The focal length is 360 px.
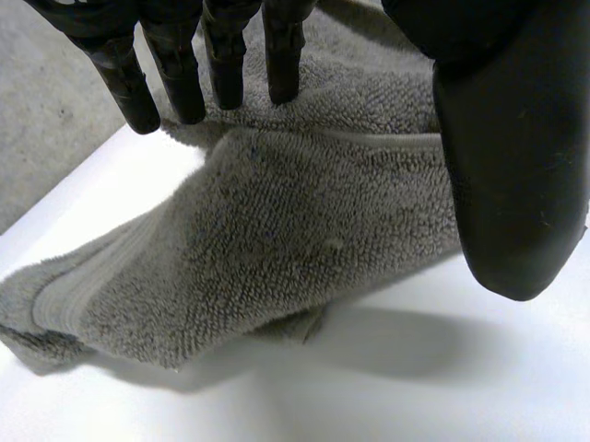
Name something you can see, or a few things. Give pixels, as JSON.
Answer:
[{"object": "towel", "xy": [277, 249]}]

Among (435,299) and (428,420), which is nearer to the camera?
(428,420)

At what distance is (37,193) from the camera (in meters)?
0.56

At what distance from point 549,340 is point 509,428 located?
0.184 feet

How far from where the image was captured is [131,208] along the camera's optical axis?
1.474 feet

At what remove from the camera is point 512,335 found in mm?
206

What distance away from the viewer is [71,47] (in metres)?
0.61

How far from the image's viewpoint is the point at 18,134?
543mm

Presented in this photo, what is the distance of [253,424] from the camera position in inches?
8.44

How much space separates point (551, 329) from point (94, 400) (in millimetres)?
303

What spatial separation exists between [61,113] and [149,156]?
19.1 centimetres

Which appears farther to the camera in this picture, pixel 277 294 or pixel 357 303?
pixel 357 303

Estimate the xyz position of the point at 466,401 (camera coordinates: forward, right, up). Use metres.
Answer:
(0.190, 0.090, -0.094)

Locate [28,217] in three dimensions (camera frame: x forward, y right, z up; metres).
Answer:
(0.519, -0.388, 0.009)

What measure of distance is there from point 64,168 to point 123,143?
101mm

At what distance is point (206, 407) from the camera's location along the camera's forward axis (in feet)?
0.76

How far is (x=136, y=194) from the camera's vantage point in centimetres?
47.0

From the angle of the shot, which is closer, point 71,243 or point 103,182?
point 71,243
